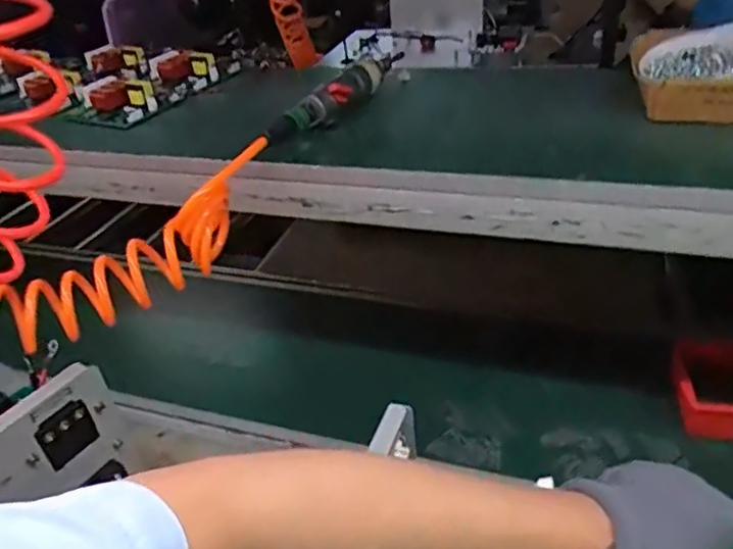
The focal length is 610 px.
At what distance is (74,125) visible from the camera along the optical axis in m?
0.740

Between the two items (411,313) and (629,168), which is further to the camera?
(411,313)

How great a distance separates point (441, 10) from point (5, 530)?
121.7cm

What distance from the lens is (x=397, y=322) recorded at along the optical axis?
106.5cm

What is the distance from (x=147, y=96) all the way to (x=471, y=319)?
0.611 m

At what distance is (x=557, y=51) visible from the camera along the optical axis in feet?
3.314

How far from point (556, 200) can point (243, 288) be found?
733 mm

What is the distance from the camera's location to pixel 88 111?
2.482 ft

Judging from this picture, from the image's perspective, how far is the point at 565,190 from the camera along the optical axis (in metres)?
0.506

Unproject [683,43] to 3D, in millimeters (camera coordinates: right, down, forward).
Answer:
(321, -234, 618)

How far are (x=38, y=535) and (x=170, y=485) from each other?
6.1 centimetres

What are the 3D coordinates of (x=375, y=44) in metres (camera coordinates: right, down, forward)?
(0.017, -0.443, 1.176)

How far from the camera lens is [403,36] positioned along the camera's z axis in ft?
3.978

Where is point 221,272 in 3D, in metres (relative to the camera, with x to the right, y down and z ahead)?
(-0.276, -0.003, 1.160)

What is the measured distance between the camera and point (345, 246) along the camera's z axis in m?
1.159

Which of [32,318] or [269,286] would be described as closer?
[32,318]

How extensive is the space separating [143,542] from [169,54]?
75.2 centimetres

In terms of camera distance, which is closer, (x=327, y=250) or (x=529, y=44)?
(x=529, y=44)

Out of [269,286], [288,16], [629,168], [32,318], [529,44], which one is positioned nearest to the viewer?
[32,318]

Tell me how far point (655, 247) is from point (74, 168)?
0.588 meters

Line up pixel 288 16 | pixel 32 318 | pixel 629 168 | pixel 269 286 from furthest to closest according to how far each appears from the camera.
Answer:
pixel 288 16 > pixel 269 286 > pixel 629 168 > pixel 32 318

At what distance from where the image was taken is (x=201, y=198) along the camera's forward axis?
1.702 ft

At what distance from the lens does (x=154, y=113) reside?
736 mm
